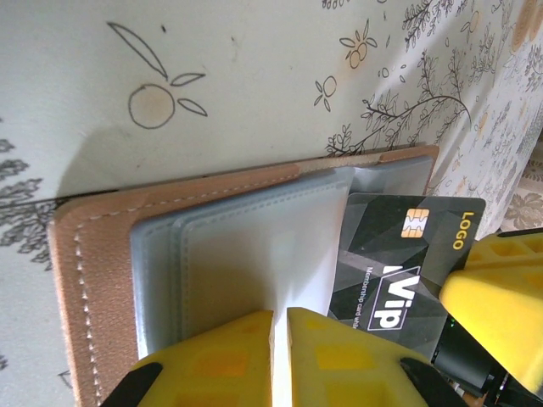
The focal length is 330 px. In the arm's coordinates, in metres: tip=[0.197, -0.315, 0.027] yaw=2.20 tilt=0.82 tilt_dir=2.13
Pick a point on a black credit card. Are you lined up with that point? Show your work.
Black credit card: pixel (399, 254)
Going straight down, the gripper lands at: (250, 302)
Error right in the image ≈ 0.049 m
Error up in the image ≈ 0.003 m
Image right, in the arm's axes = (cos(yaw), sin(yaw)) = (cos(2.20), sin(2.20)) = (-0.589, 0.808)
Image up, in the arm's axes = (-sin(yaw), cos(yaw)) = (-0.808, -0.589)
Move = error right * image right + error up * image up = 0.049 * (-0.589, 0.808) + 0.003 * (-0.808, -0.589) = (-0.031, 0.038) m
New position = tip + move = (0.197, -0.315) + (-0.031, 0.038) = (0.166, -0.277) m
Distance to move = sqrt((-0.031)^2 + 0.038^2) = 0.049 m
Lined up (within 0.02 m)? 0.049 >= 0.02, so no
